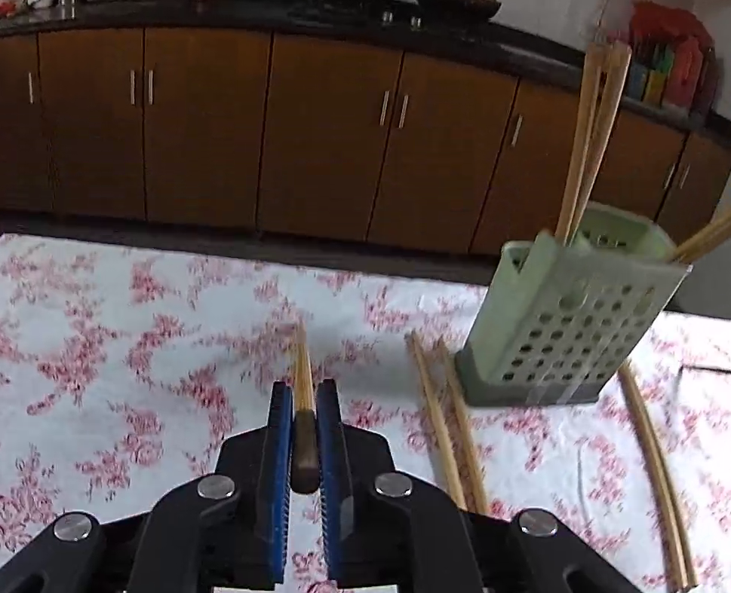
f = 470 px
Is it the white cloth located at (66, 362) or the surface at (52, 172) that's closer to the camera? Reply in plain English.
Looking at the white cloth located at (66, 362) and the surface at (52, 172), what sits nearer the lens is the white cloth located at (66, 362).
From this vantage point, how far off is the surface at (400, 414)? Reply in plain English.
The surface at (400, 414) is at a depth of 30.9 cm.
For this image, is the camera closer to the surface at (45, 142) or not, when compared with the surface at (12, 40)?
No
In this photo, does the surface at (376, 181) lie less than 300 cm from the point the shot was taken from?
Yes
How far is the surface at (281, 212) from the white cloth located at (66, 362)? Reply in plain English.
distance from the surface at (281, 212) to the white cloth located at (66, 362) is roughly 127.2 cm
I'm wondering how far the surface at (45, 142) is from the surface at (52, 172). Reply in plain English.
The real-world distance between the surface at (52, 172) and the surface at (45, 142) is approximately 11.2 cm.
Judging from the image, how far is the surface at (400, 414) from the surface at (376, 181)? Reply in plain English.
Measured in 3D, the distance from the surface at (400, 414) to the surface at (376, 181) is 123.4 cm.
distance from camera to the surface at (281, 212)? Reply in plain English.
The surface at (281, 212) sits 149.8 cm from the camera.
